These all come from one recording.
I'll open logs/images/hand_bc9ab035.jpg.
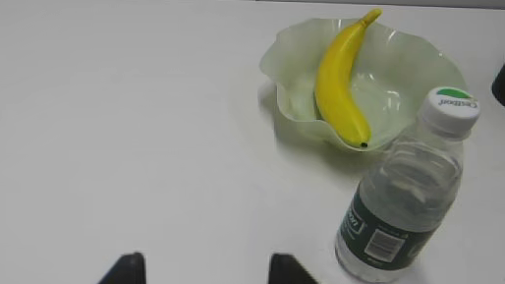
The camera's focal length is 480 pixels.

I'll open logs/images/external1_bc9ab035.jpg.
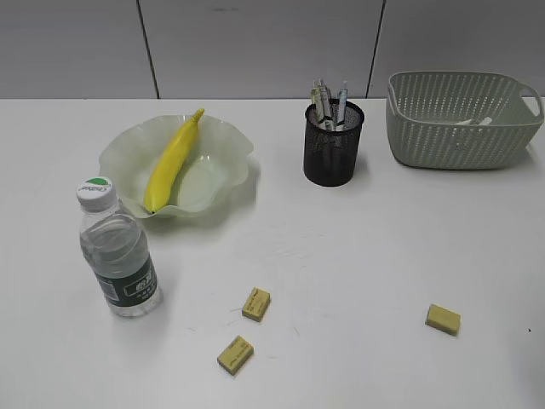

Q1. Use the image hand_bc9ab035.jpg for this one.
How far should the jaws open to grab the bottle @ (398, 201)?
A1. About 5.5 cm.

